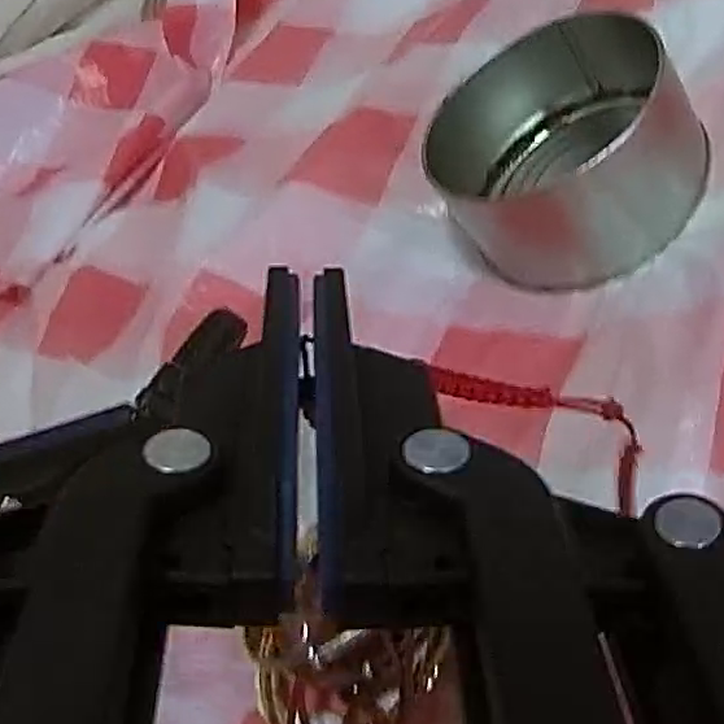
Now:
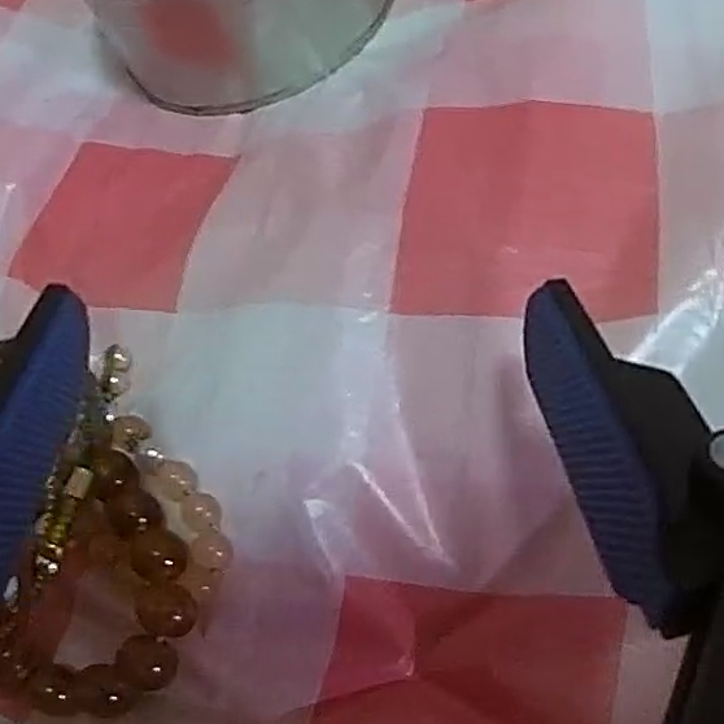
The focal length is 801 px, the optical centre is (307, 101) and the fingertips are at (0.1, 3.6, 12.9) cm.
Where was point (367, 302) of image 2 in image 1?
[693, 465]
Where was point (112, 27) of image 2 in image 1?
[466, 218]
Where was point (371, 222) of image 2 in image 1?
[696, 397]
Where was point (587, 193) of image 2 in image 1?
out of view
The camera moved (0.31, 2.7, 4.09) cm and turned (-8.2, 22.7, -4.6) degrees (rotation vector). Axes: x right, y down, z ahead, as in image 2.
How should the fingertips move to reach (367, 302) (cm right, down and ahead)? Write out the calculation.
Match in image 1: (693, 465)
Lens distortion: too large to triangulate
Depth by eye ~ 16.7 cm
Right of the camera = (x - centre x) * depth / focal length = (367 - 307) * 16.7 / 801 = 1.3 cm
Down from the camera = (y - centre y) * depth / focal length = (302 - 101) * 16.7 / 801 = 4.2 cm
From the fingertips = (right, down, depth) - fingertips = (1.3, 4.2, 16.7) - (0.1, 3.6, 12.9) = (1.2, 0.6, 3.8) cm
Between the fingers? no
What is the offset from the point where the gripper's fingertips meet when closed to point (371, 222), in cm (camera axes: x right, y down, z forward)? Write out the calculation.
Match in image 1: (696, 397)
Lens distortion: too large to triangulate
Depth by eye ~ 18.0 cm
Right of the camera = (x - centre x) * depth / focal length = (371 - 307) * 18.0 / 801 = 1.4 cm
Down from the camera = (y - centre y) * depth / focal length = (222 - 101) * 18.0 / 801 = 2.7 cm
From the fingertips = (right, down, depth) - fingertips = (1.4, 2.7, 18.0) - (0.1, 3.6, 12.9) = (1.3, -0.9, 5.1) cm
Between the fingers? no
